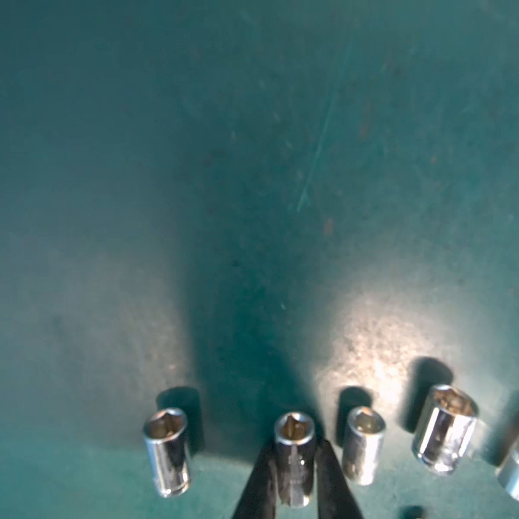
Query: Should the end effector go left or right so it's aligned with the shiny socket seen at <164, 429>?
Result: Left.
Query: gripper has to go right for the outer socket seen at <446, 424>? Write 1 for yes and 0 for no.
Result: 1
